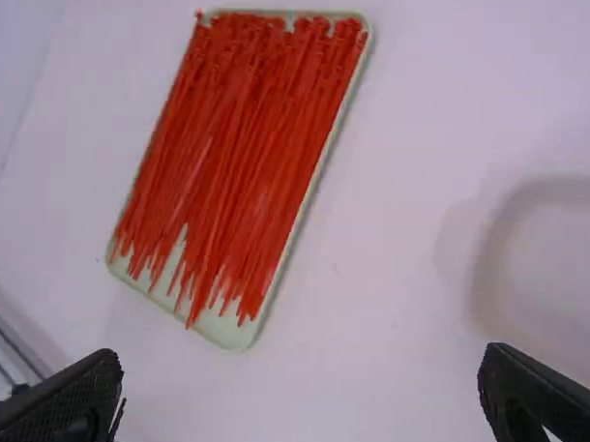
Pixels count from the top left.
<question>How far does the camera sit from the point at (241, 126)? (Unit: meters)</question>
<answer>0.444 m.</answer>
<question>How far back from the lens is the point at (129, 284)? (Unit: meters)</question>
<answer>0.489 m.</answer>
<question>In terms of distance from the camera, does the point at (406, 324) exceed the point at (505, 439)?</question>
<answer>Yes.</answer>
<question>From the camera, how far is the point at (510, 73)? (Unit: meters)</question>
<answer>0.319 m.</answer>
